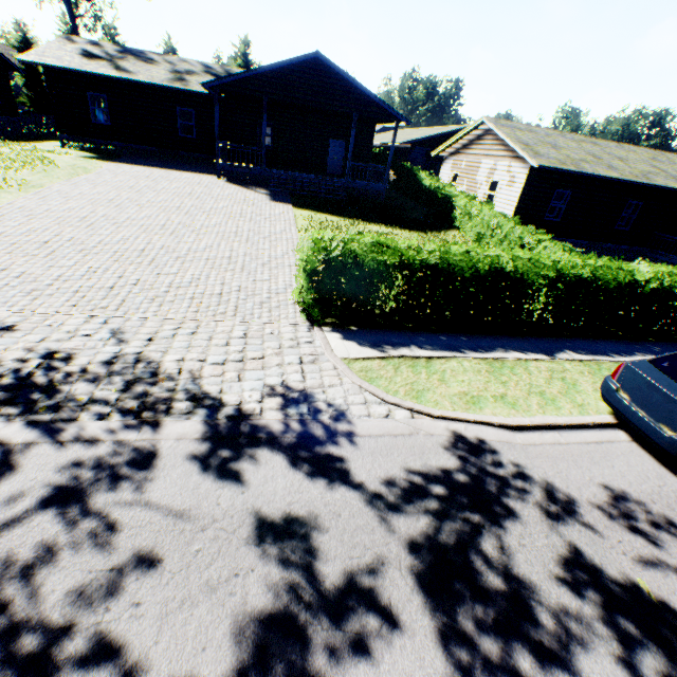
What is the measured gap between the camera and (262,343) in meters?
7.08

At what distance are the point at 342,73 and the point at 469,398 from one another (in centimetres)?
1886

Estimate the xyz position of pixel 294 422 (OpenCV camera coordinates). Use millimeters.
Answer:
(-675, 1293, 5203)

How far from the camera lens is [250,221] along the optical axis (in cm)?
1405

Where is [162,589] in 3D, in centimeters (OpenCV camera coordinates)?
(-162, 231, 312)

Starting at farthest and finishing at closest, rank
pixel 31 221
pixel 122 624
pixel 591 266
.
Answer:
1. pixel 31 221
2. pixel 591 266
3. pixel 122 624

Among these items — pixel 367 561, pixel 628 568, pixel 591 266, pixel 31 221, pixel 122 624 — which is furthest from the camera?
pixel 31 221

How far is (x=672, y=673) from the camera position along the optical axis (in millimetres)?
3121

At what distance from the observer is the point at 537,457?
5.34 metres

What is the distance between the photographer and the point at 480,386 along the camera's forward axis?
668cm

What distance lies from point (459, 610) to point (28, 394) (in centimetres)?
621

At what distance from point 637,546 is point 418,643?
323 centimetres

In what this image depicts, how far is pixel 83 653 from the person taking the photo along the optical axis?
2.69 meters

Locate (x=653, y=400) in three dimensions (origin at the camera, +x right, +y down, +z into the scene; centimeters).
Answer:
(511, 101, 550)

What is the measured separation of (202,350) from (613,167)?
23257 millimetres

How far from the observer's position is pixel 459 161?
78.7ft

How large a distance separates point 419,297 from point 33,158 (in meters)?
19.7

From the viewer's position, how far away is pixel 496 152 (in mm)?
20109

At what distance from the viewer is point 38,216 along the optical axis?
36.5 ft

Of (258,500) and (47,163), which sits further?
(47,163)

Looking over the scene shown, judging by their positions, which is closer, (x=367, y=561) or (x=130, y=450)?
(x=367, y=561)

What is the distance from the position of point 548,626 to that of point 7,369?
782cm

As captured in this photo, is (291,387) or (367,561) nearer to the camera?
(367,561)
